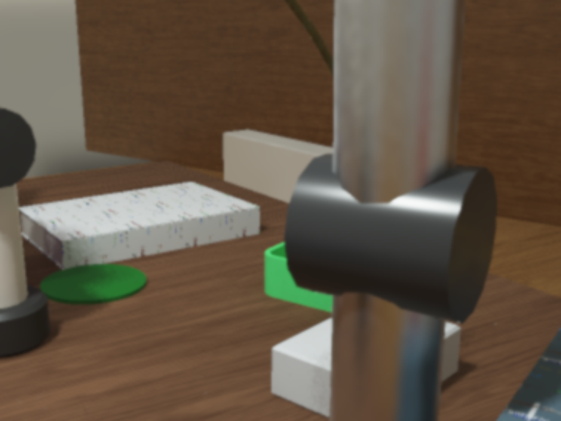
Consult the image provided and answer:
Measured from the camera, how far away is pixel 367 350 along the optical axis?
30.2cm

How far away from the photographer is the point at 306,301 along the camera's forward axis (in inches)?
24.49

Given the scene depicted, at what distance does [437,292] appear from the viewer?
0.907ft

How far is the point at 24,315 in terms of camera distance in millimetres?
512

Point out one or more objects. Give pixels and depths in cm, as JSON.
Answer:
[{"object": "coaster", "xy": [94, 283], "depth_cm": 65.5}]

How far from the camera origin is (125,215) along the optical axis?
784mm

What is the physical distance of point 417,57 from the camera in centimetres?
26.8

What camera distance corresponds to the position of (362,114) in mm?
278

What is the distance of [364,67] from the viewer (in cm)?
27.3
